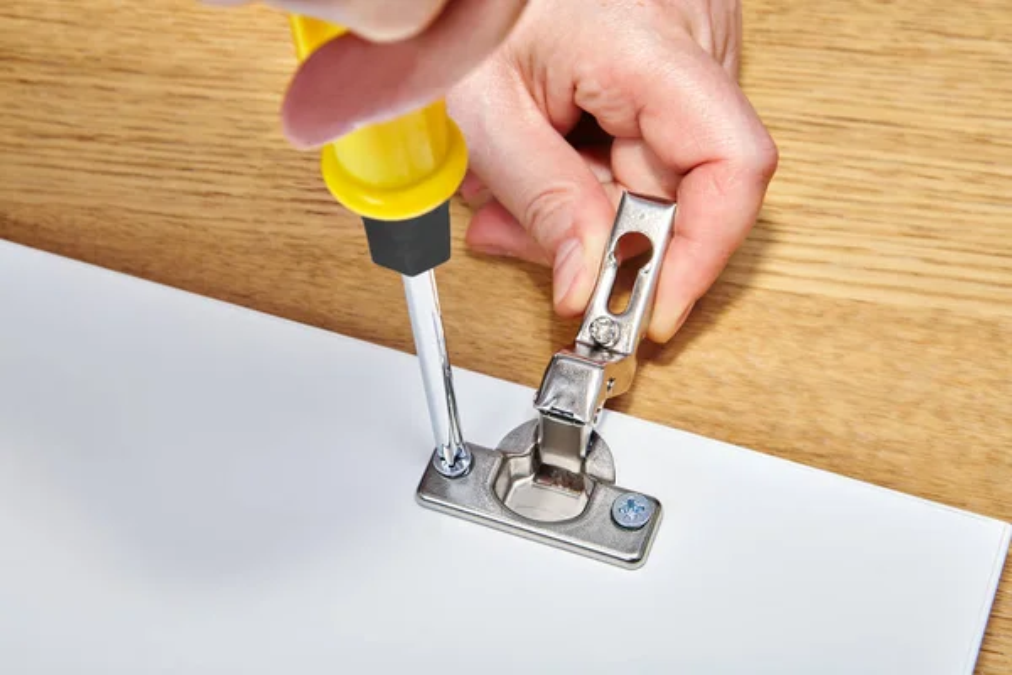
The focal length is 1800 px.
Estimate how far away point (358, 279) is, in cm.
55.9
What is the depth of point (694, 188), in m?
0.536
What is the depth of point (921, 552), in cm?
48.4
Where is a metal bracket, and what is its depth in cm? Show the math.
Position in the image: (562, 431)
Edge pixels: (532, 539), (656, 201)
Size in the image = √((656 - 532)² + (539 - 201)²) = 360 px
True size ≈ 10.0 cm
Distance = focal length × true size / size in the image = 1800 × 10.0 / 360 = 50.0 cm
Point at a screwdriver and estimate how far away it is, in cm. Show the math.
Position in the image: (403, 225)
Edge pixels: (339, 26), (468, 468)
Size in the image = √((468 - 339)² + (468 - 26)²) = 460 px
True size ≈ 10.1 cm
Distance = focal length × true size / size in the image = 1800 × 10.1 / 460 = 39.5 cm
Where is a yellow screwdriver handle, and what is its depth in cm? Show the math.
Position in the image: (388, 151)
Edge pixels: (289, 17), (434, 208)
Size in the image = √((434 - 289)² + (208 - 17)²) = 240 px
True size ≈ 5.2 cm
Distance = focal length × true size / size in the image = 1800 × 5.2 / 240 = 39.0 cm
